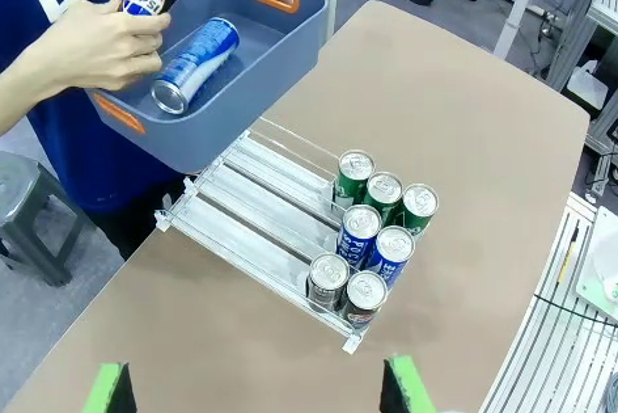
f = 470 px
### Can you estimate how wide the blue can at (193, 45) actually is?
~46 millimeters.

